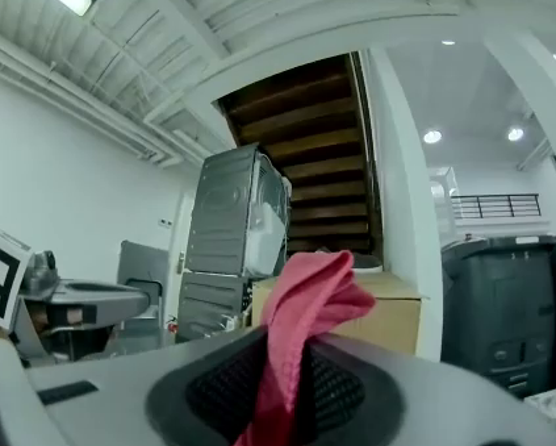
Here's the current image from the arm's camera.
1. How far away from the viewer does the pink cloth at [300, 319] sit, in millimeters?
94 millimetres
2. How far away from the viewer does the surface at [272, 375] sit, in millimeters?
86 millimetres
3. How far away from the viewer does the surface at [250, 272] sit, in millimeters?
1062 millimetres
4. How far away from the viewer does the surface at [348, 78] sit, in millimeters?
1359 millimetres
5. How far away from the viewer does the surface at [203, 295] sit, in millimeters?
1090 millimetres
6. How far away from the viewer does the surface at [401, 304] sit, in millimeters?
435 millimetres
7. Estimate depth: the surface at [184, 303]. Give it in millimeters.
1139 millimetres
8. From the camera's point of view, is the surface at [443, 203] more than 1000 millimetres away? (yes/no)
yes
